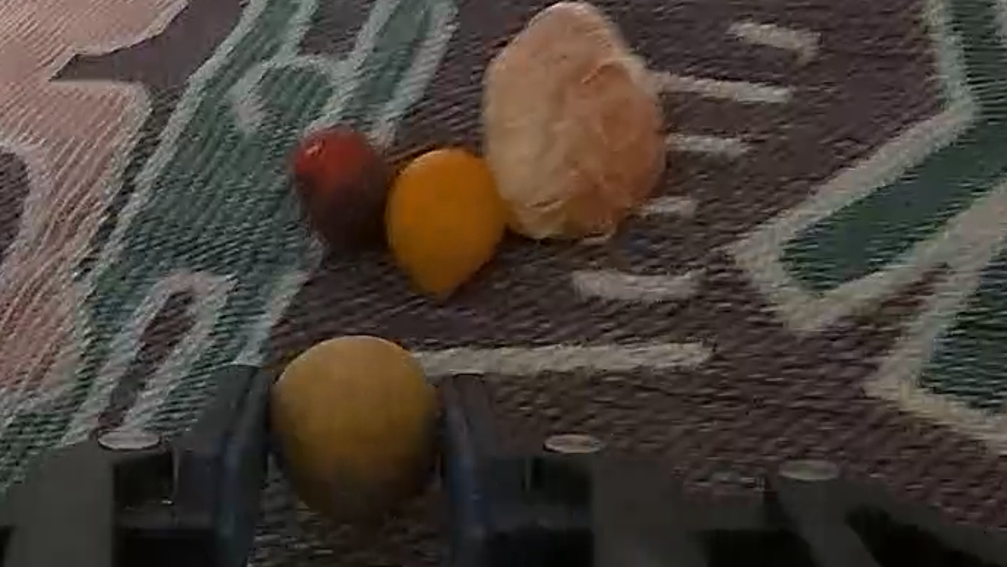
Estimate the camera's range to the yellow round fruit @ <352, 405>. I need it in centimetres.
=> The yellow round fruit @ <352, 405> sits about 12.0 cm away.
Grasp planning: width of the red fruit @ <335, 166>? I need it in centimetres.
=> 1.8 cm or so.
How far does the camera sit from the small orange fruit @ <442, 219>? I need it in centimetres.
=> 20.7 cm, roughly.
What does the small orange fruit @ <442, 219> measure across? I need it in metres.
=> I'd say 0.025 m.
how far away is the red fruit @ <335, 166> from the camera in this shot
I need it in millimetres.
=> I'd say 219 mm.
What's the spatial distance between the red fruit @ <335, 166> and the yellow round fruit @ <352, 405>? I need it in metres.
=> Roughly 0.102 m.
